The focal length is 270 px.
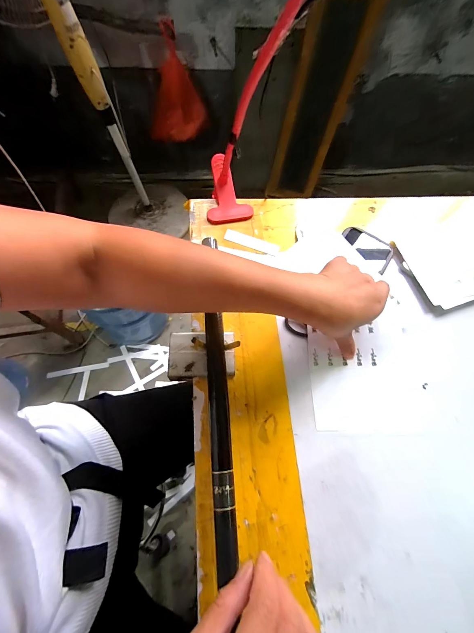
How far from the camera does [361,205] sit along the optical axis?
0.455m

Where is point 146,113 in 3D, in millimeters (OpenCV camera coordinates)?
(-386, -864, 1176)

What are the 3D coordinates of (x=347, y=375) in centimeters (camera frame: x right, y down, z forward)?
(14.0, 7.5, 34.0)

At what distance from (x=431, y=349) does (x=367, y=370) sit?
0.318 feet

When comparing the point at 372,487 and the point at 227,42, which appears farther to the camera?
the point at 227,42

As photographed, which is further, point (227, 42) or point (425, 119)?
point (425, 119)

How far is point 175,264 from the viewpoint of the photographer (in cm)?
23.4

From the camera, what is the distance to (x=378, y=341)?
0.351m

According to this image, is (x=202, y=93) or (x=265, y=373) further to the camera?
(x=202, y=93)

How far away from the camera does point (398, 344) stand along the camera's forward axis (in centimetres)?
35.4

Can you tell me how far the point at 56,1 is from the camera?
67.6cm

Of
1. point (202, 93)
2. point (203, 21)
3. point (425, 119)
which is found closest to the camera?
point (203, 21)

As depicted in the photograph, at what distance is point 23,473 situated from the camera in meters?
0.216

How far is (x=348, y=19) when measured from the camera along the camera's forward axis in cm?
94.3

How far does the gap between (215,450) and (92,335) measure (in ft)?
3.007

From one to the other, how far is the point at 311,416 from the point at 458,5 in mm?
1480

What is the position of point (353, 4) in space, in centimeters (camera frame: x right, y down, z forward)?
(38.4, -102.2, 90.9)

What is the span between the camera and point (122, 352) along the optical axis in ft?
3.434

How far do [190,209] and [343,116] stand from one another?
3.952 ft

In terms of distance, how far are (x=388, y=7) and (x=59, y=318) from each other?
151.0cm

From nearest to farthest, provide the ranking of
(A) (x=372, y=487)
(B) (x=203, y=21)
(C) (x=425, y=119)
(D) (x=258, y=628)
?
(D) (x=258, y=628) < (A) (x=372, y=487) < (B) (x=203, y=21) < (C) (x=425, y=119)

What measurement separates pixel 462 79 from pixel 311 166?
2.227 ft

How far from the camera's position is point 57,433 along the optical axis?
36.7cm
